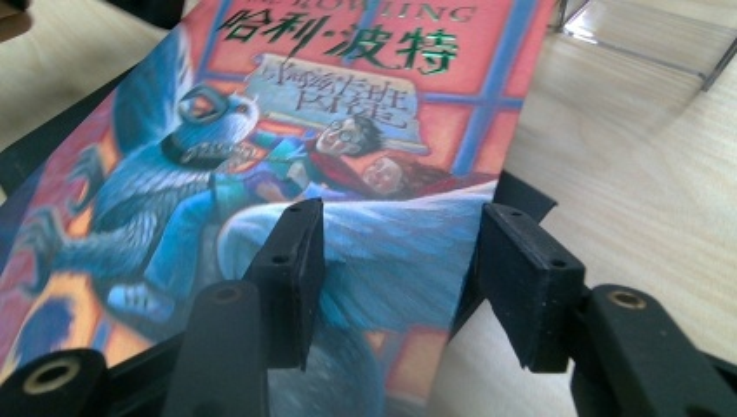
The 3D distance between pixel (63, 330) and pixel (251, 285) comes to 2.8 inches.
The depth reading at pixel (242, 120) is 5.3 inches.
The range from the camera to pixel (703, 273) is 5.7 inches.
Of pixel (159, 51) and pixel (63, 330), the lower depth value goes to pixel (63, 330).
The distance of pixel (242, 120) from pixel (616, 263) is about 6.1 inches.
